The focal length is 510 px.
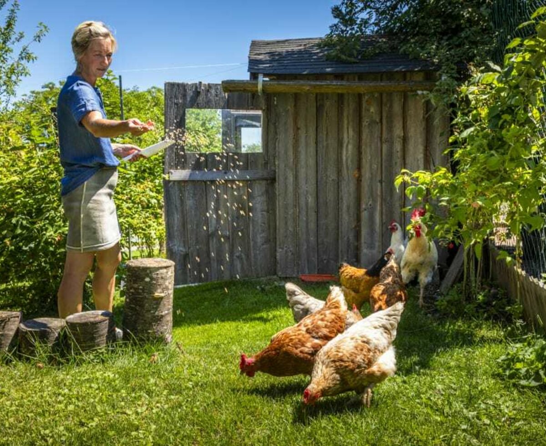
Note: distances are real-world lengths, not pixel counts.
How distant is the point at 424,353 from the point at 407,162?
3286 millimetres

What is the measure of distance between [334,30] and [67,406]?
606 centimetres

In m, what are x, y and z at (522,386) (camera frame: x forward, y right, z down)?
(3.21, 1.55, 1.02)

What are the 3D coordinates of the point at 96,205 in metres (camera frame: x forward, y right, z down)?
(3.81, -1.31, -0.13)

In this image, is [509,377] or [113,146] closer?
[509,377]

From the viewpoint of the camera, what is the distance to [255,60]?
22.6 feet

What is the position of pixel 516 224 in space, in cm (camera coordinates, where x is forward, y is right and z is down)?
(332, 157, 1)

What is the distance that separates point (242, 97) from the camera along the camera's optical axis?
670 cm

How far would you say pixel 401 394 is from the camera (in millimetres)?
3246

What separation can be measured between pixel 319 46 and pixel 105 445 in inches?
245

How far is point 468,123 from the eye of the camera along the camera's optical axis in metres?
5.03

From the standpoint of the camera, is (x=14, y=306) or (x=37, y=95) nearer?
(x=14, y=306)

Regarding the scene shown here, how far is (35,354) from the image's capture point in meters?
3.79

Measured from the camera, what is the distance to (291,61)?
6.95 m

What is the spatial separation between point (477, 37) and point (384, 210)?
7.65 ft

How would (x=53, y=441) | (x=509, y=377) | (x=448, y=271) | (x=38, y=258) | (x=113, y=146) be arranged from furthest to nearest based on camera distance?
(x=448, y=271) > (x=38, y=258) > (x=113, y=146) > (x=509, y=377) > (x=53, y=441)

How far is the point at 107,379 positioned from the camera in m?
3.45

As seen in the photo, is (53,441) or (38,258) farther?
(38,258)

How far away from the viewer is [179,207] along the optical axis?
6688mm

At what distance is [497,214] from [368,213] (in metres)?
2.30

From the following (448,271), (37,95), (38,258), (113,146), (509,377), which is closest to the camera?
(509,377)

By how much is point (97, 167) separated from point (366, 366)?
2.38 metres

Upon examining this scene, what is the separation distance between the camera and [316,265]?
272 inches
